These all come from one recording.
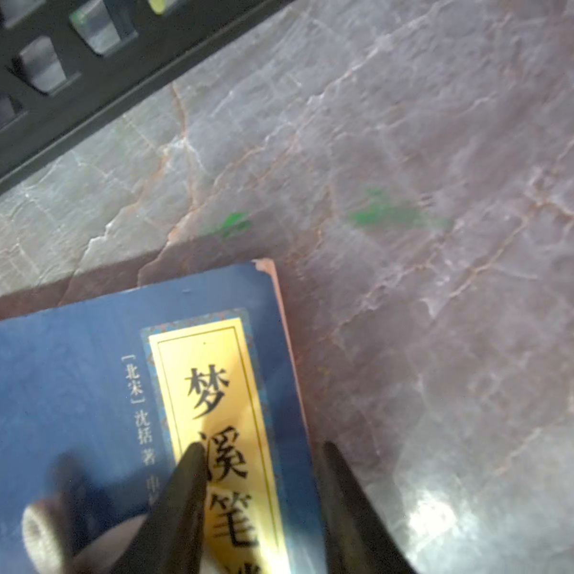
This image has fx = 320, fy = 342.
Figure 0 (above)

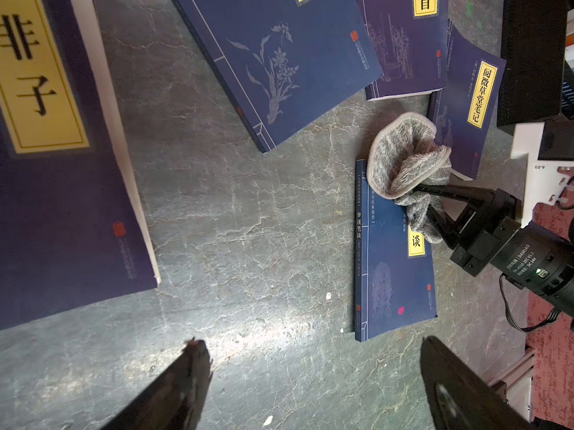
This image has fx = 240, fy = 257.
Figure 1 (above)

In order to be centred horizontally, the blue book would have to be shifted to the left.
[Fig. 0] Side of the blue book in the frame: left.
